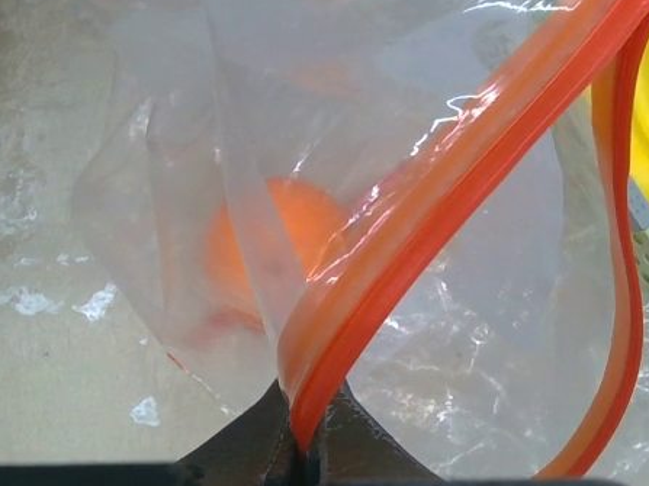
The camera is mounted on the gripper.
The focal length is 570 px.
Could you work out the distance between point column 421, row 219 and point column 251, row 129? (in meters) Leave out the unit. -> 0.267
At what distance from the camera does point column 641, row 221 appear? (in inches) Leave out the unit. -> 11.5
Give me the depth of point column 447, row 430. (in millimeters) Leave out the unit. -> 346
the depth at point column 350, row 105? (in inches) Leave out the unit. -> 13.7
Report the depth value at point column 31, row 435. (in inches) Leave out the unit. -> 12.6
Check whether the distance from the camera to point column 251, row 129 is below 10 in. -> No
